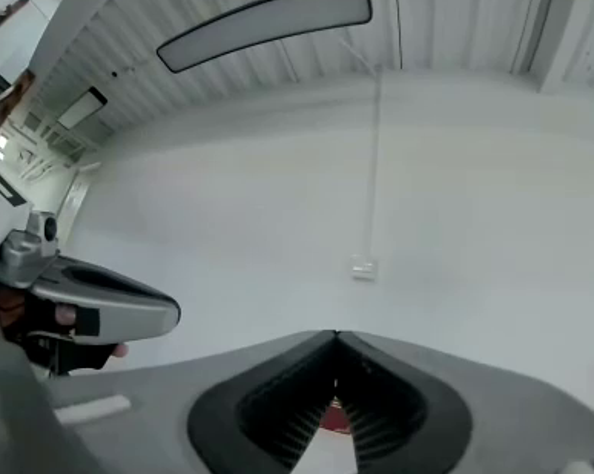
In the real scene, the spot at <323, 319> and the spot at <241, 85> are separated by 166 centimetres, point to point.
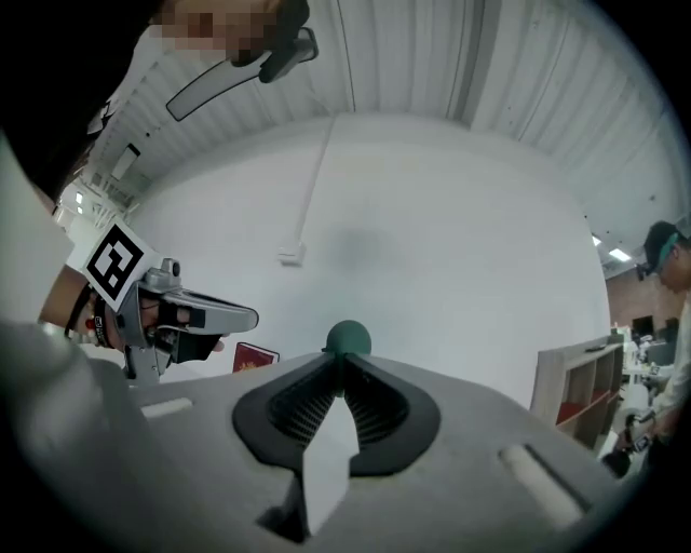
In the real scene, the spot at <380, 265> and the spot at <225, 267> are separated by 66 centimetres, point to point.
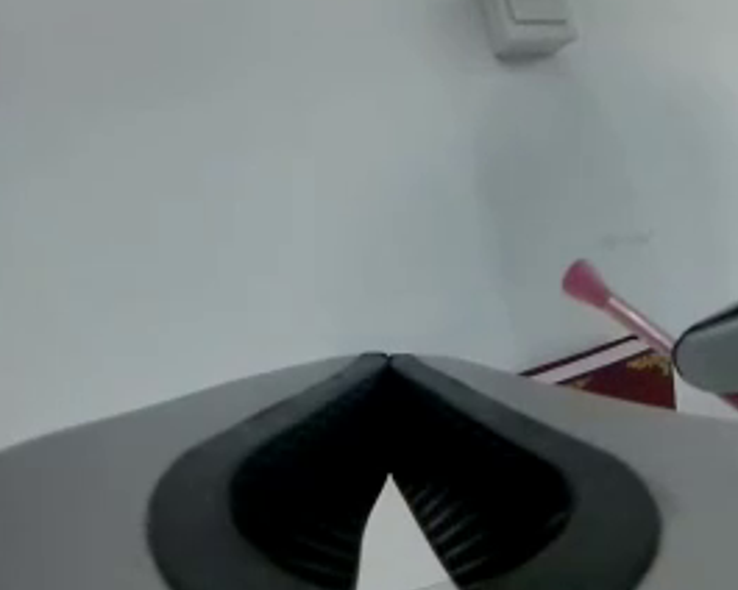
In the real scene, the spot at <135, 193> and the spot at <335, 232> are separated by 19 centimetres, point to point.
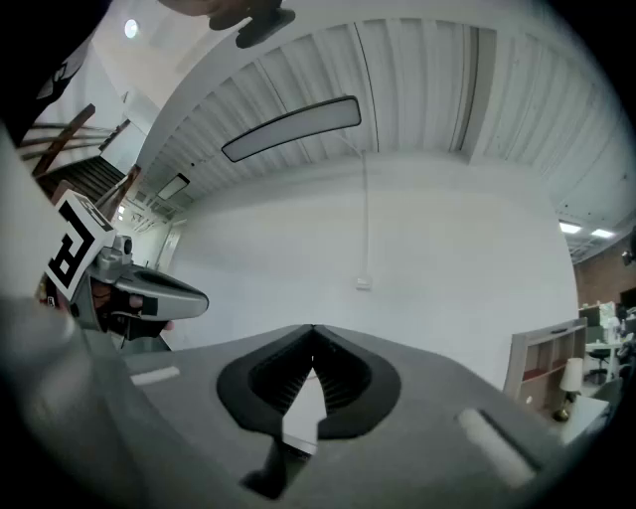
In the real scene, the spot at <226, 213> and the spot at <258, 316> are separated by 136 centimetres, point to point.
